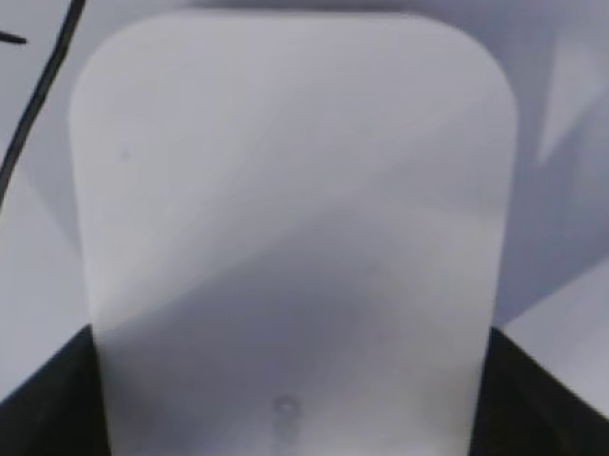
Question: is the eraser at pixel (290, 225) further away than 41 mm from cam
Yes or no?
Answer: yes

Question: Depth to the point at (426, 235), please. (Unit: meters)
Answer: 0.099 m

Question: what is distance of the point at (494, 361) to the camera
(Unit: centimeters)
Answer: 10.2 cm

